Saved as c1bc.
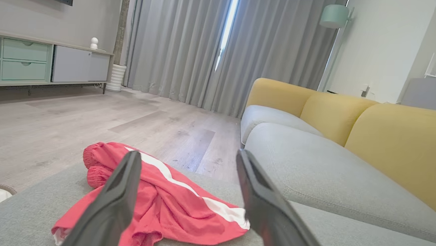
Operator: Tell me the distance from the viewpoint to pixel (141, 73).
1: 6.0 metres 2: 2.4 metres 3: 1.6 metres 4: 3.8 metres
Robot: 4: 3.8 metres
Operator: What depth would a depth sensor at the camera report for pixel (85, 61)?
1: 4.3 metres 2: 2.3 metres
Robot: 2: 2.3 metres
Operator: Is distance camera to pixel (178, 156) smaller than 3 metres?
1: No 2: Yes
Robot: 2: Yes
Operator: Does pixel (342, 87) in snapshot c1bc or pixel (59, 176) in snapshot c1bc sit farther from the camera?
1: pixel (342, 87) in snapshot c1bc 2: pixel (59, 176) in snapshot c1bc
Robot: 1: pixel (342, 87) in snapshot c1bc
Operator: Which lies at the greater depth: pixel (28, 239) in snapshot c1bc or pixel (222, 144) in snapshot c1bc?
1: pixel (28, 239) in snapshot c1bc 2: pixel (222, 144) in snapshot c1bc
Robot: 2: pixel (222, 144) in snapshot c1bc
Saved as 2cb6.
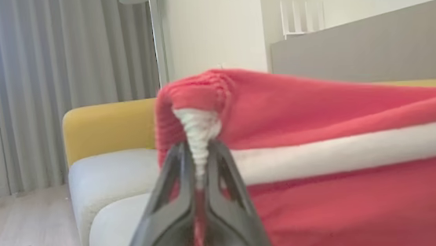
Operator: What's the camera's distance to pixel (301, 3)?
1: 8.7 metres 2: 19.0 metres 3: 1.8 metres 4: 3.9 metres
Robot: 3: 1.8 metres
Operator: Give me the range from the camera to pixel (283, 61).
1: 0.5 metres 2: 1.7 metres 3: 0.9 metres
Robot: 2: 1.7 metres
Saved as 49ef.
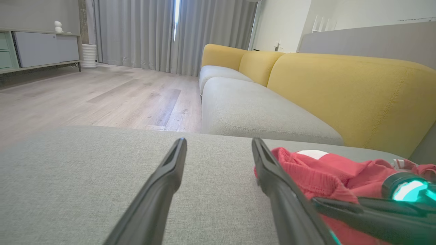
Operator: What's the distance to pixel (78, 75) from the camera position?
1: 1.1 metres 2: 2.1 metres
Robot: 2: 2.1 metres
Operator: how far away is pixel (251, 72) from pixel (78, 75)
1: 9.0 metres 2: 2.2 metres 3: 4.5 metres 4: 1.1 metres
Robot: 2: 2.2 metres
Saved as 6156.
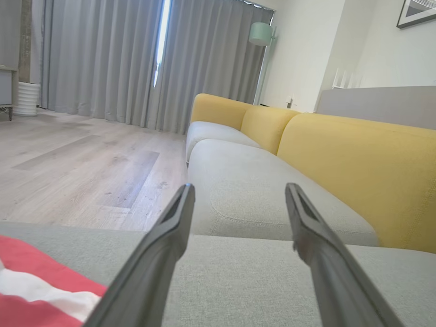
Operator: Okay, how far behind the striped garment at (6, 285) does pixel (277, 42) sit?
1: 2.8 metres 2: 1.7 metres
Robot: 1: 2.8 metres
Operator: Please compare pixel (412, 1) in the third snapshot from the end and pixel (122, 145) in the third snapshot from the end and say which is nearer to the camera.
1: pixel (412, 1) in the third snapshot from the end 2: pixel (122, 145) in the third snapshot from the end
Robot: 1: pixel (412, 1) in the third snapshot from the end
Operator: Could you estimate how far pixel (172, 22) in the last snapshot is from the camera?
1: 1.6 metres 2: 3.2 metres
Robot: 2: 3.2 metres
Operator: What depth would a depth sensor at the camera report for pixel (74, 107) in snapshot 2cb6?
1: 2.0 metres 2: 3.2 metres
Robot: 2: 3.2 metres
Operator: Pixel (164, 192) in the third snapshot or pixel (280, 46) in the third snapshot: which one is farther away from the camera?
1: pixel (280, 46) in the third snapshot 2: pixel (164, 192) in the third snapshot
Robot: 1: pixel (280, 46) in the third snapshot
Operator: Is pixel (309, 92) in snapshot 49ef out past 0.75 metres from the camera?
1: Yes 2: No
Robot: 1: Yes
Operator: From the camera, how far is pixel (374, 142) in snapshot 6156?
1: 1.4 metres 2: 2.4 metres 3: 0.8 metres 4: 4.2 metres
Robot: 3: 0.8 metres
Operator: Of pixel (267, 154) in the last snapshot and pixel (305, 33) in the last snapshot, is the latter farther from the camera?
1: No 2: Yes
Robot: 2: Yes
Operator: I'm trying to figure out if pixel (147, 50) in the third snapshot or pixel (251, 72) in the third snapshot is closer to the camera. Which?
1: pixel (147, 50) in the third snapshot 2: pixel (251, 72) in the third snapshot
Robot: 2: pixel (251, 72) in the third snapshot
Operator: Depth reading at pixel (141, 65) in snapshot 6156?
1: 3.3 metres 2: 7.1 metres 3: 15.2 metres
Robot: 1: 3.3 metres
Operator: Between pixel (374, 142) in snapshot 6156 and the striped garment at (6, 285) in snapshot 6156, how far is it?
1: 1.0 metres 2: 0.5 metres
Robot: 1: 1.0 metres
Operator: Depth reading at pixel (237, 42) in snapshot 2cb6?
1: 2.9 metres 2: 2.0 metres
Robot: 2: 2.0 metres
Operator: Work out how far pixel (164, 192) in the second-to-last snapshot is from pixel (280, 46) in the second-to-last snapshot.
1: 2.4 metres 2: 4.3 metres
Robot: 1: 2.4 metres
